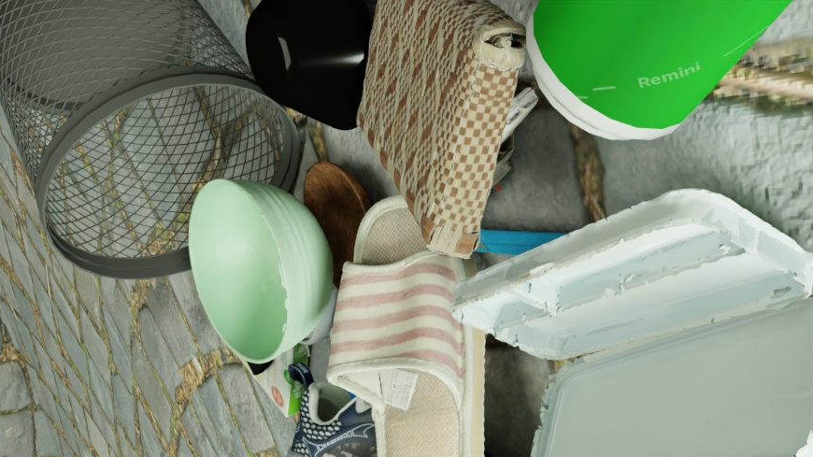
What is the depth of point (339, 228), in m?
0.69
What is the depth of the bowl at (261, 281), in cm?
70.8
